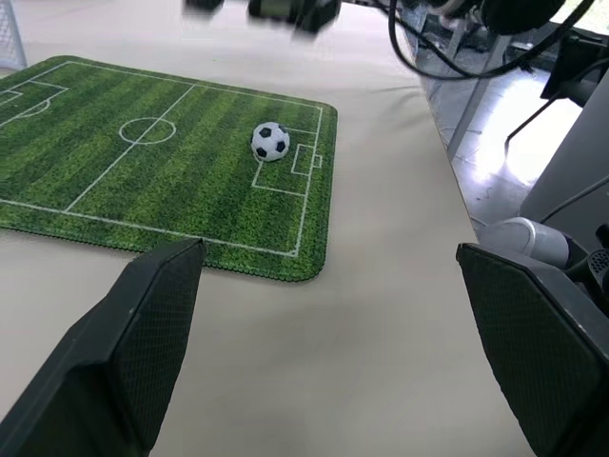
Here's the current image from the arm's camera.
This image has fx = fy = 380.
**If I'm looking through this camera, how far away is the soccer ball?
A: 437 millimeters
B: 210 millimeters**
B

**Would you mind estimating how wide the soccer ball is (millimeters)?**
21 millimeters

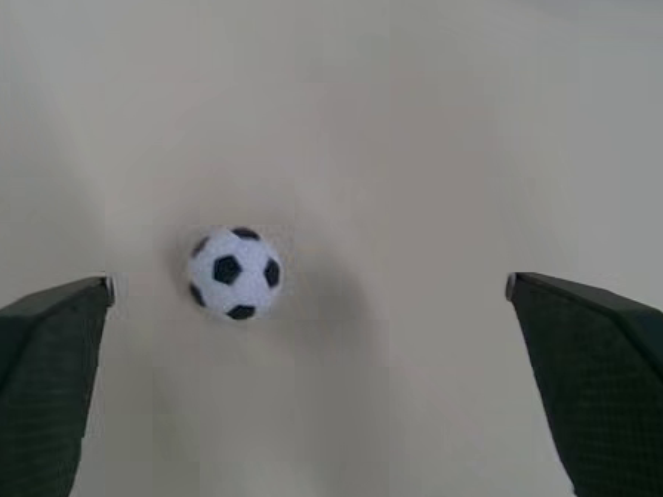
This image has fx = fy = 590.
**If I'm looking through this camera, how far away is the soccer ball?
A: 209 millimeters
B: 136 millimeters**
B

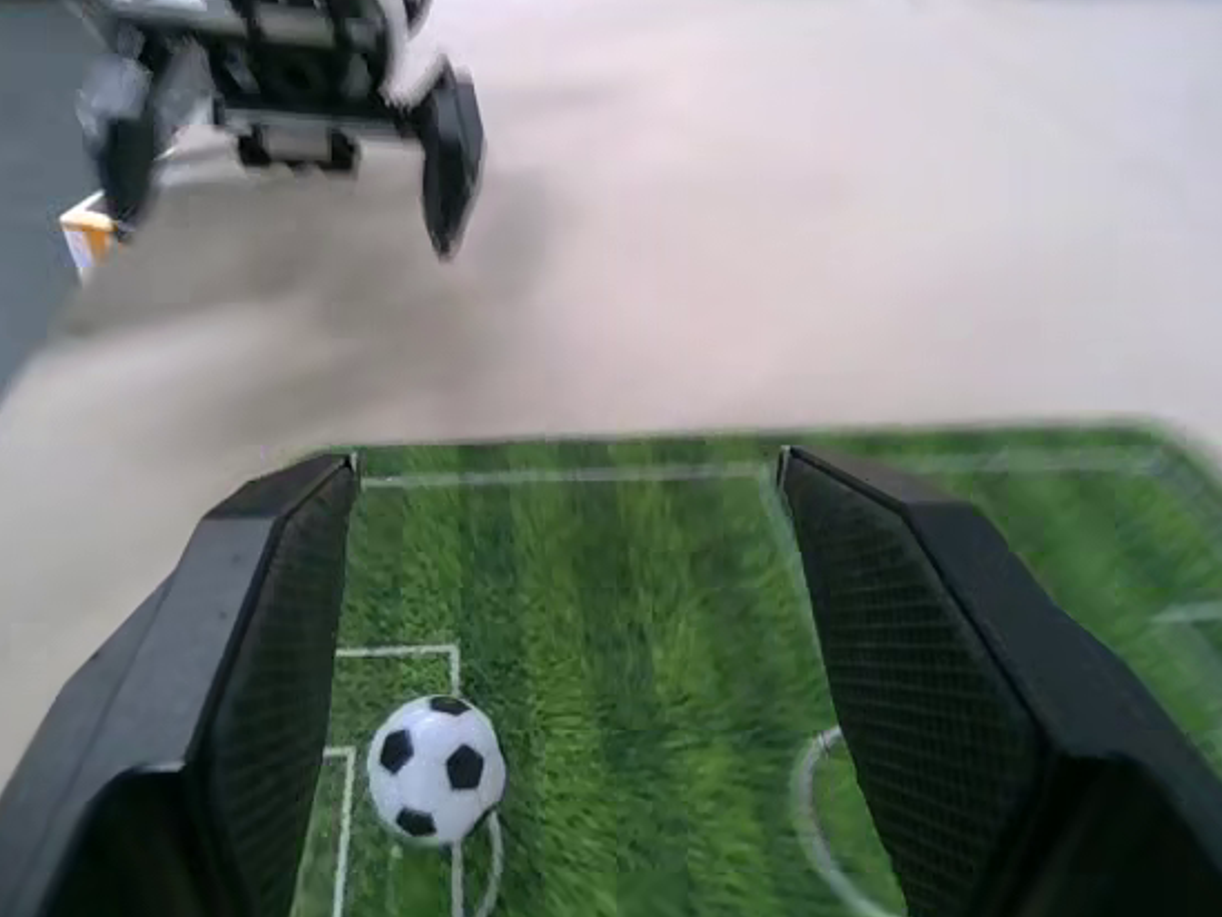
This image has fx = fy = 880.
**If I'm looking through this camera, how far away is the soccer ball?
A: 220 millimeters
B: 138 millimeters**
B

